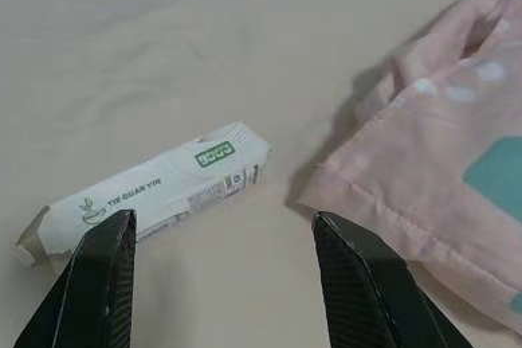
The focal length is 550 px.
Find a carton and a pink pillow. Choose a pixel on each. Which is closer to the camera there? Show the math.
Carton: pixel (148, 195), depth ≈ 32.7 cm
Pink pillow: pixel (505, 148), depth ≈ 28.2 cm
Depths: 28.2 < 32.7
Answer: pink pillow
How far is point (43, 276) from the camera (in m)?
0.33
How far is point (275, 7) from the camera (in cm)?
45.3
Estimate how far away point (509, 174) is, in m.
0.28
